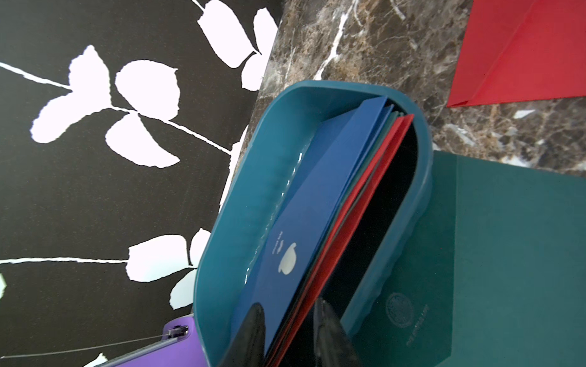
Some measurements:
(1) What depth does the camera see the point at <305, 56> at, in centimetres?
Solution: It's about 30.6 centimetres away.
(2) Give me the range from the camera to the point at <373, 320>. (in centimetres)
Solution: It's about 16.5 centimetres away.
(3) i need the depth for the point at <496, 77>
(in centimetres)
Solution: It's 15.2 centimetres away.
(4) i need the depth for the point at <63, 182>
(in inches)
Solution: Approximately 10.0 inches.
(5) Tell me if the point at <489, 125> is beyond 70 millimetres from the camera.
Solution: Yes.
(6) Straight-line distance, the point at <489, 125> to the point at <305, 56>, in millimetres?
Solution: About 235 millimetres apart.
